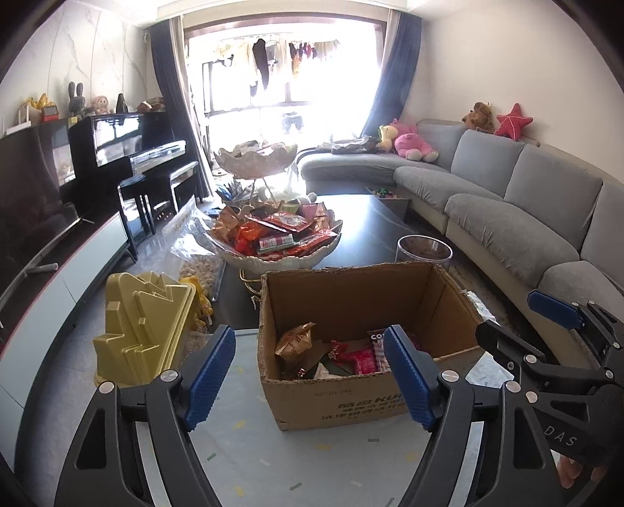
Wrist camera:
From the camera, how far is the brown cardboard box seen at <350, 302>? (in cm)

approx. 31.9 cm

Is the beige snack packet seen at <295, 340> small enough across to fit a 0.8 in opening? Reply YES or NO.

NO

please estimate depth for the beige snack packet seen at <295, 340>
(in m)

approx. 0.295 m

